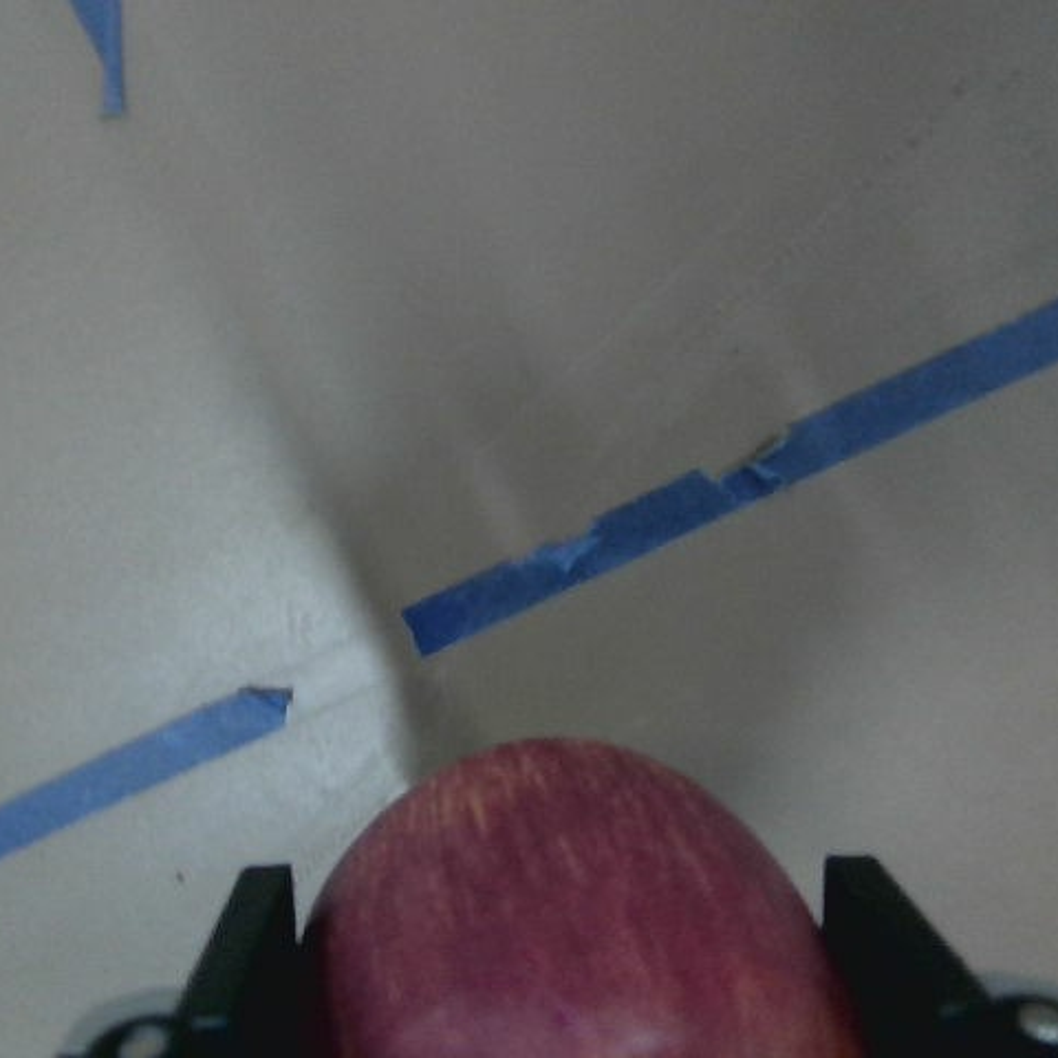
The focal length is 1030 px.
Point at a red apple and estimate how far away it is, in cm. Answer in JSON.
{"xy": [554, 902], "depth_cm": 13.8}
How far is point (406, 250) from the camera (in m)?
0.168
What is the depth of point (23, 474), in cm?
18.0
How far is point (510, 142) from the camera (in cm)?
16.3
